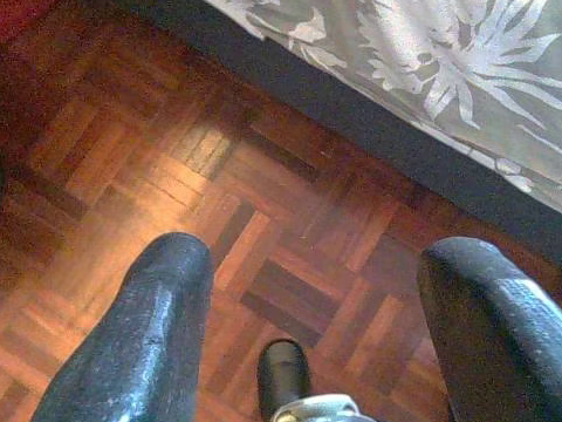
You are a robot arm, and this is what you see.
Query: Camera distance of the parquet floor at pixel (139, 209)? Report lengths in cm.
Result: 68.1
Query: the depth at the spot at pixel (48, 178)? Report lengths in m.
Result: 0.682
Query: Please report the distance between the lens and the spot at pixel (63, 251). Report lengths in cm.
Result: 66.6
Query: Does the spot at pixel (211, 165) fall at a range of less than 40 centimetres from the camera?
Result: no
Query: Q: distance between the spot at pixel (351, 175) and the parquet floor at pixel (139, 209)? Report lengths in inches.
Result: 12.3
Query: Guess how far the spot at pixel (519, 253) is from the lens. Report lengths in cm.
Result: 69.7
